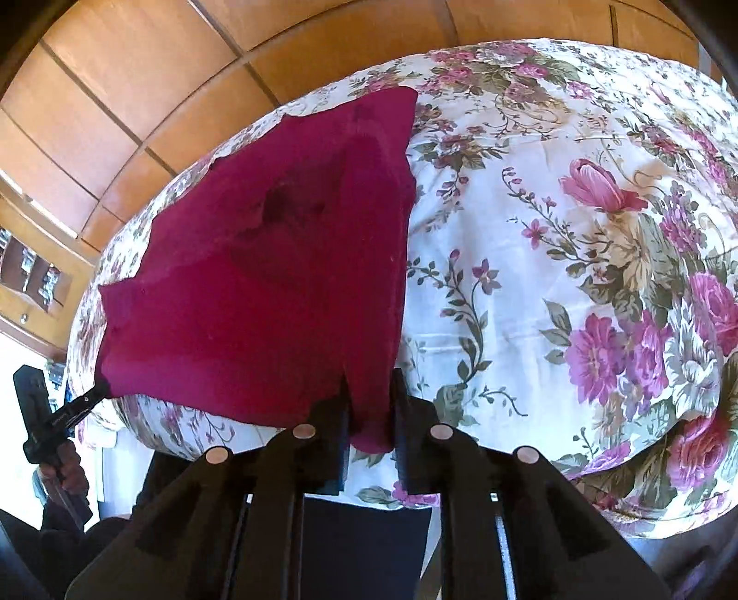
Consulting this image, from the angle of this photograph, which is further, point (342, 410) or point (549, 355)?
point (549, 355)

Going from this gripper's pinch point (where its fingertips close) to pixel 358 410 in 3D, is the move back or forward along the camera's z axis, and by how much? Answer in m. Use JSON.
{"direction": "back", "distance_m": 0.021}

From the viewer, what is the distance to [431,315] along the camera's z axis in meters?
0.147

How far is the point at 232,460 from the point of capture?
6.5 cm

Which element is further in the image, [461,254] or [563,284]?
[461,254]

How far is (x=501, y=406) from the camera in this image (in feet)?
0.388

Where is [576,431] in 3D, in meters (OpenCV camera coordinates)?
(0.100, 0.059, 0.098)

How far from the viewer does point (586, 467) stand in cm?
9.2

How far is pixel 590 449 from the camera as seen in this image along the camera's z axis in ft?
0.302

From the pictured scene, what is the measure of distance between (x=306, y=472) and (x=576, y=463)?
0.125m

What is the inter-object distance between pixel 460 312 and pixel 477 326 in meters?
0.012

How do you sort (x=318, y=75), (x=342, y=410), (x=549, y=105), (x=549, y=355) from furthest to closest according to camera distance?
(x=318, y=75)
(x=549, y=105)
(x=549, y=355)
(x=342, y=410)

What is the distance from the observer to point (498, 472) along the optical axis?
0.213 feet

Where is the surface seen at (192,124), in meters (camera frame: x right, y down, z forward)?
(-0.425, -0.448, 0.477)

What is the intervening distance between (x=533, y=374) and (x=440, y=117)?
0.799 ft

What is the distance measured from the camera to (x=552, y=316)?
12.0 cm

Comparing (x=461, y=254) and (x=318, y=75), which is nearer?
(x=461, y=254)

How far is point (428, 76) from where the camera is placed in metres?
0.270

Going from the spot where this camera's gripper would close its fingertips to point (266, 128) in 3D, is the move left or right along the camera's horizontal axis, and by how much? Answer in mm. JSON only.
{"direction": "left", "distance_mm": 164}

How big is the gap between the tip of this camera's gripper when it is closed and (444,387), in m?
0.037

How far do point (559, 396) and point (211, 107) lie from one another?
0.754 metres

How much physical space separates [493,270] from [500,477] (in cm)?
11.0

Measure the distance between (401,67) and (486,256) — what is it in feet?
1.203

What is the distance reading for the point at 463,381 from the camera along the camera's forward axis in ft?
0.424

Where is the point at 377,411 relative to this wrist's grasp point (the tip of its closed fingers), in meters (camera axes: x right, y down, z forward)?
(0.003, 0.004, -0.022)

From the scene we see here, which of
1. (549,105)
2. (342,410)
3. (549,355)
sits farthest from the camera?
(549,105)

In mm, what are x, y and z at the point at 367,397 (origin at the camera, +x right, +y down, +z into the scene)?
(0, 36, 111)
